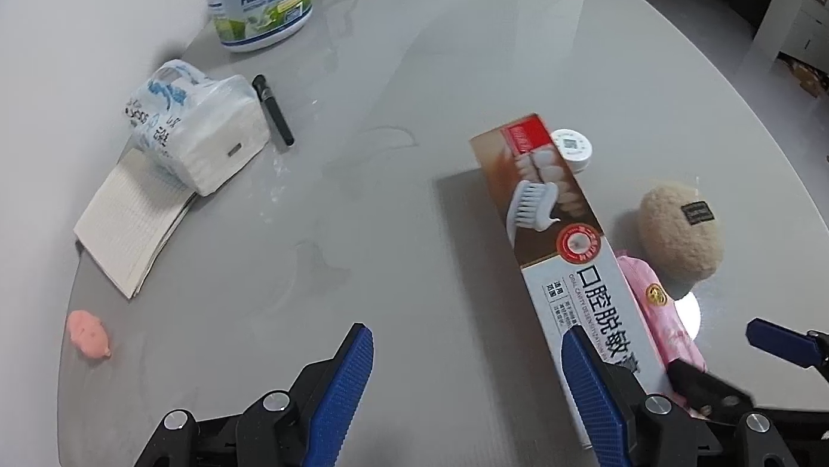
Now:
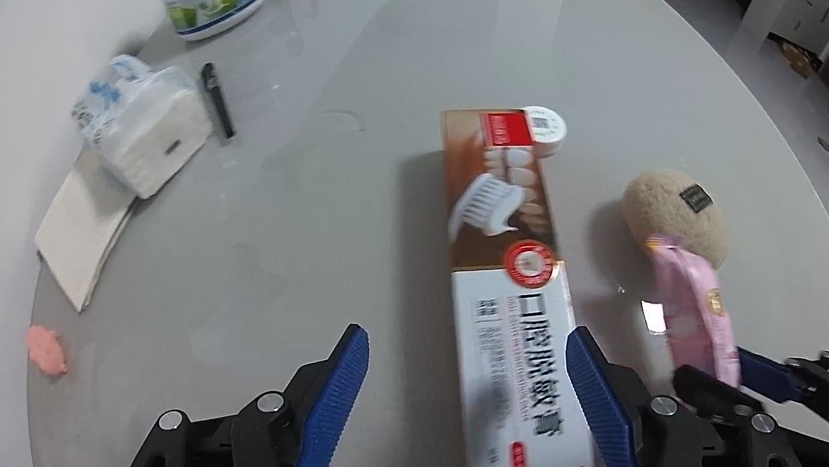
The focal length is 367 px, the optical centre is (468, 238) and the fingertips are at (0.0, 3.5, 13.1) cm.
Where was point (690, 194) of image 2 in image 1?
[691, 208]
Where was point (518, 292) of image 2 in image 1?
[576, 269]
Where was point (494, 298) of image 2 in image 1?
[558, 280]
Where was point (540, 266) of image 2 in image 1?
[587, 243]
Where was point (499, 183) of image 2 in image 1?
[536, 186]
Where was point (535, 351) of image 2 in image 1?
[601, 312]
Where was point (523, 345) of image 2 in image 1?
[591, 310]
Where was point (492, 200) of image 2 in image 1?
[534, 202]
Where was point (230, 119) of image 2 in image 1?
[289, 128]
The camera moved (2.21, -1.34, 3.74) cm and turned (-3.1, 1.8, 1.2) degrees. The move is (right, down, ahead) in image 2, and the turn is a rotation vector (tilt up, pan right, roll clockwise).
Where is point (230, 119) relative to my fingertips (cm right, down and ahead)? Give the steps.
In image 1: (289, 128)
Lens distortion: too large to triangulate
Depth ≈ 24.6 cm
Right of the camera ≈ -19.7 cm
Down from the camera ≈ -9.8 cm
From the fingertips = (right, down, depth) − fingertips = (-19.7, -9.8, 24.6) − (0.0, 3.5, 13.1) = (-19.7, -13.3, 11.5) cm
Is that point where the fingertips would close? no
